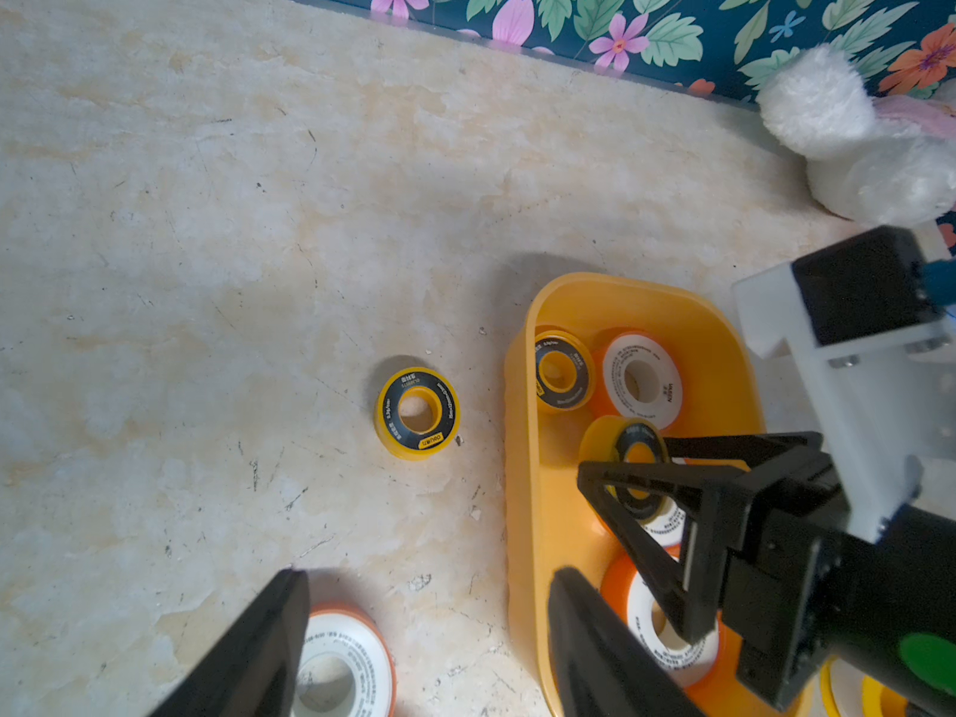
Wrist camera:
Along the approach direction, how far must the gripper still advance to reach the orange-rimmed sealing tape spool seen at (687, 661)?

Around 75 millimeters

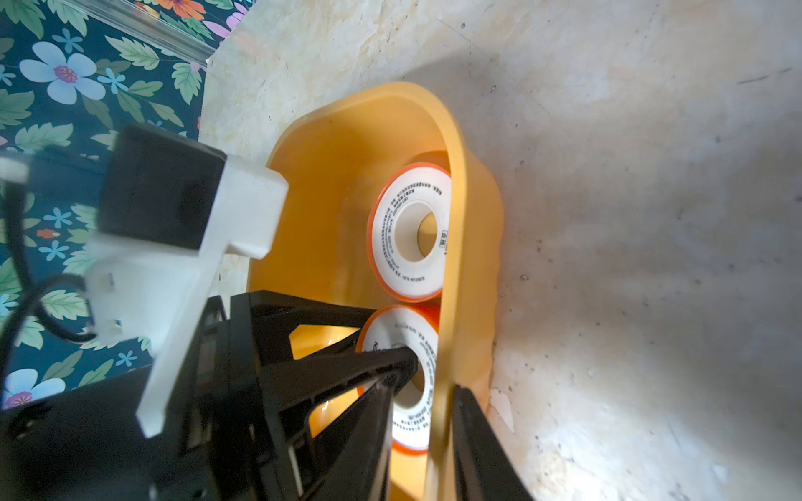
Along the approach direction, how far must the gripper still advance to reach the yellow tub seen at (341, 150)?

Around 121 millimeters

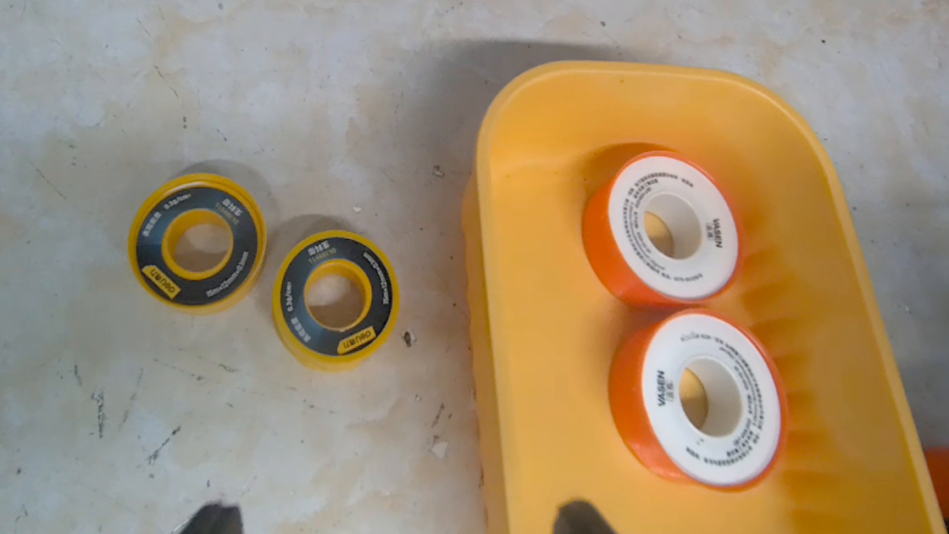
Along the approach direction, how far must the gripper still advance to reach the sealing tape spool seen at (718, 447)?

Around 106 millimeters

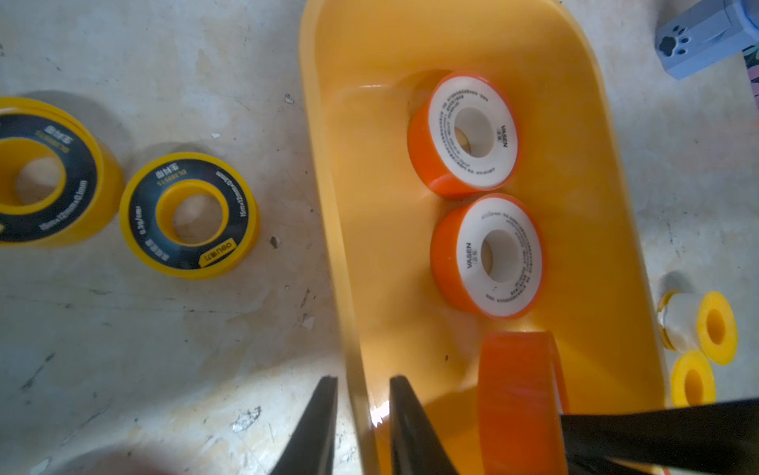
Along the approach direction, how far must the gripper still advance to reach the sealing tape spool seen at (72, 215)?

Around 40 millimeters

